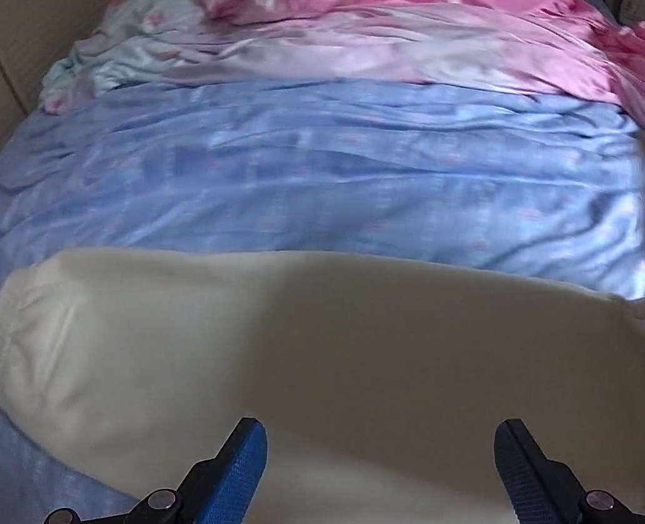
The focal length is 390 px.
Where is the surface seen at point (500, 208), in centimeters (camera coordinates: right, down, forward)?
(18.4, -6.2, 37.2)

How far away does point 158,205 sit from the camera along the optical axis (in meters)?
0.423

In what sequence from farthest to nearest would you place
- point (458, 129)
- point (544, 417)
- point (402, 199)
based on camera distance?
point (458, 129) → point (402, 199) → point (544, 417)

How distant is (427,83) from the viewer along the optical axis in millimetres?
470

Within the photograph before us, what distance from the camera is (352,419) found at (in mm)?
270

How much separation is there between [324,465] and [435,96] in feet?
1.470

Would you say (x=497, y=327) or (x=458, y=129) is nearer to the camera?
(x=497, y=327)

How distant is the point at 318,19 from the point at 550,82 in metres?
0.365

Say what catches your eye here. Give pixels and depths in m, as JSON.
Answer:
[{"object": "pale quilt", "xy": [135, 50], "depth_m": 0.607}, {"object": "blue floral bedsheet", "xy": [323, 188], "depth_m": 0.398}]

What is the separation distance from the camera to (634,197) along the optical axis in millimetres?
372

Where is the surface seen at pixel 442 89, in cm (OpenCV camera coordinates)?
(15.1, -23.9, 46.4)

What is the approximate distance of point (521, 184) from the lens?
38.8 centimetres

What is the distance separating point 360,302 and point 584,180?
0.333m

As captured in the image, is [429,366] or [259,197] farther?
[259,197]

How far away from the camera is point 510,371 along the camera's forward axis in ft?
0.879

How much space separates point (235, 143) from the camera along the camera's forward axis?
0.416 meters

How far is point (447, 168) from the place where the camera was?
396mm

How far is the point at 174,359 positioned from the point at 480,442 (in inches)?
10.46
